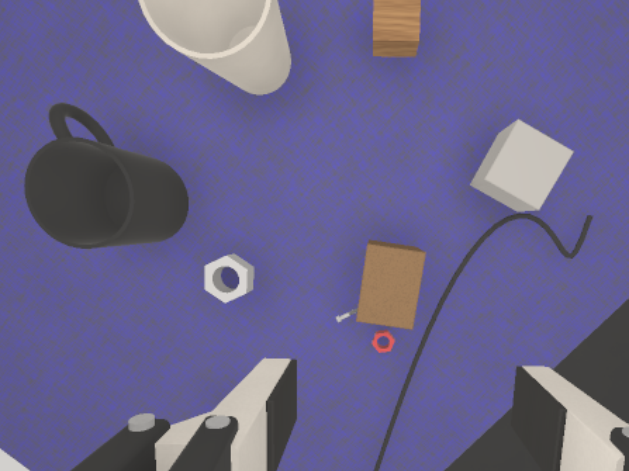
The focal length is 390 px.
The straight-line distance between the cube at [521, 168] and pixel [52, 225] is 0.36 m.
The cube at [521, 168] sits 0.30 m from the camera.
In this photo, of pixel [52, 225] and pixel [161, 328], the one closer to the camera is pixel [52, 225].
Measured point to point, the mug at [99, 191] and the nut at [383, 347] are 0.30 m apart.
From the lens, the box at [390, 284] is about 0.30 m away.
